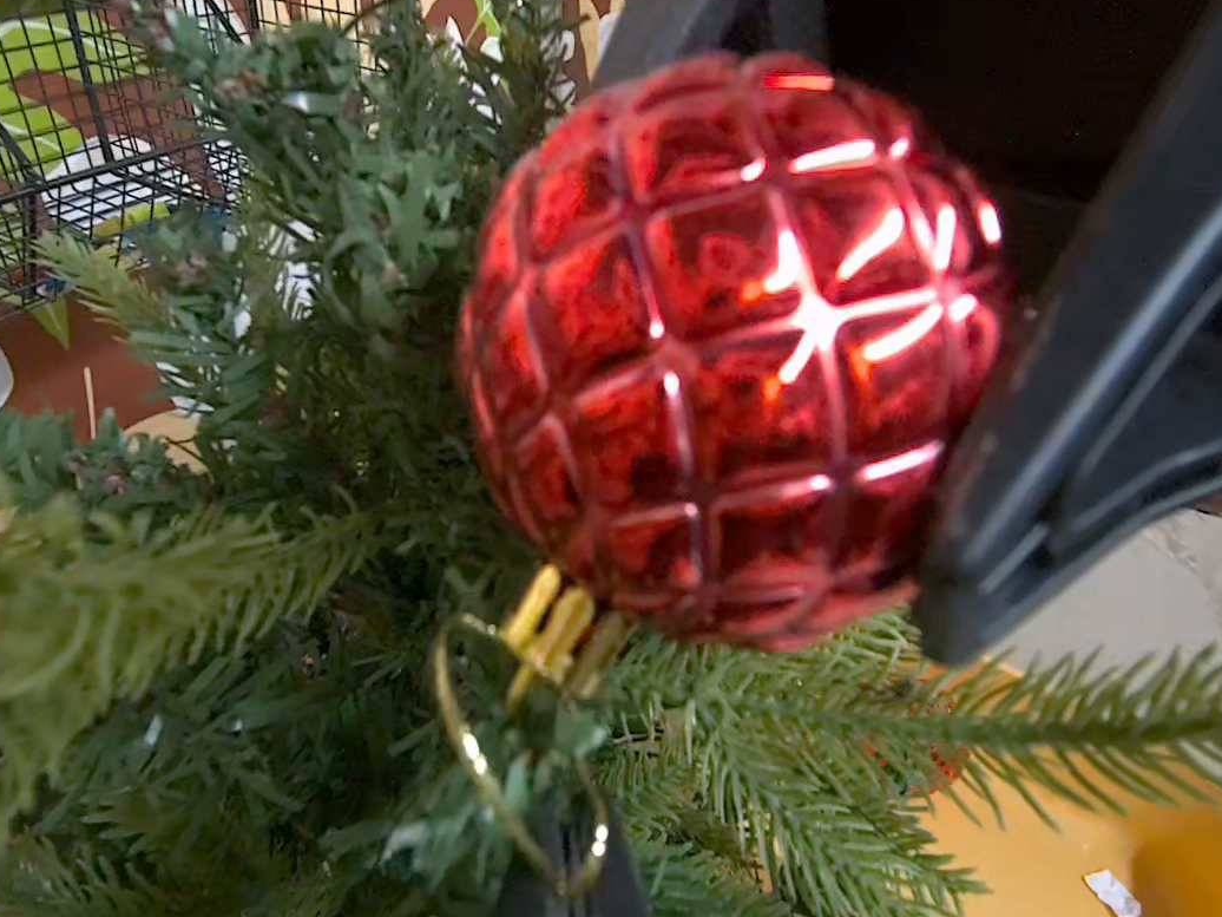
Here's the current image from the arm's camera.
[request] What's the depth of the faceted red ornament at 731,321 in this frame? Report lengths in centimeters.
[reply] The faceted red ornament at 731,321 sits about 5.9 cm away.
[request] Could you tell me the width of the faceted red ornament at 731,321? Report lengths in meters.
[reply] I'd estimate 0.042 m.
